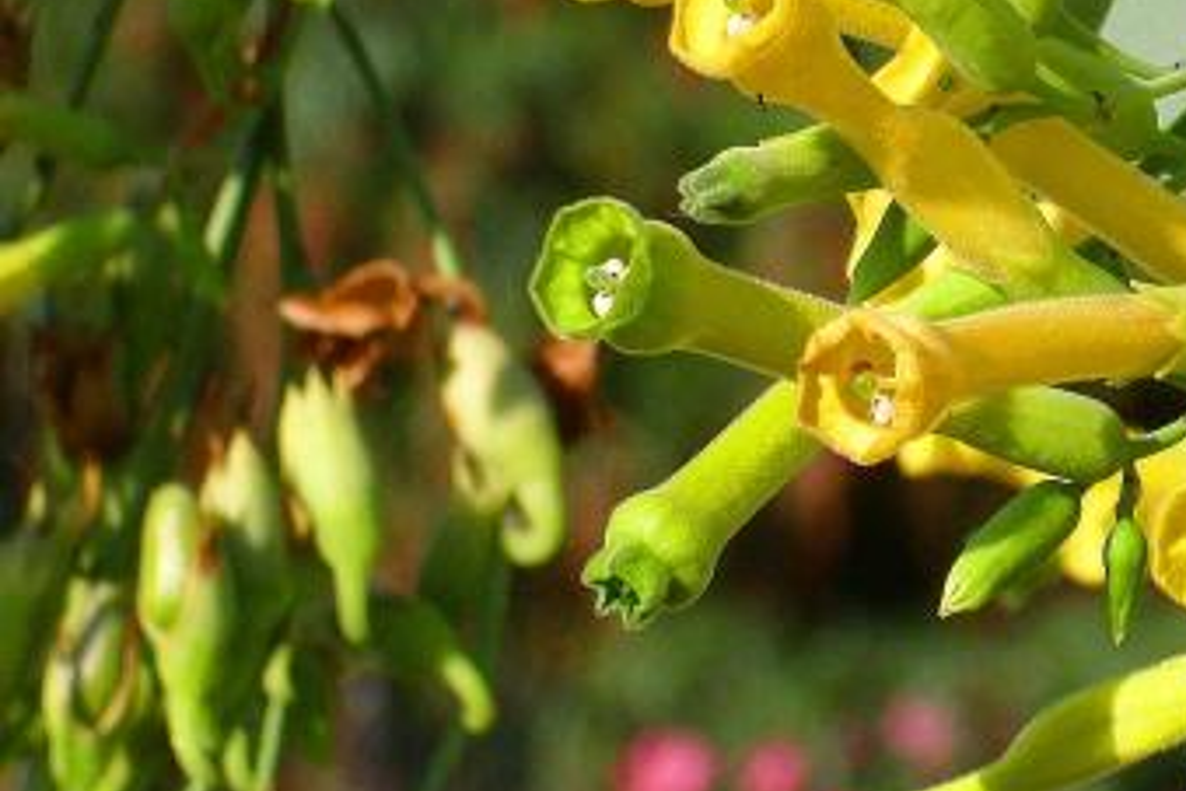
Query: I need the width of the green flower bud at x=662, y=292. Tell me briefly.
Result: 7 mm wide.
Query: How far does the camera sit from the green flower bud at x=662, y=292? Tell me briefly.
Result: Looks like 281 mm.
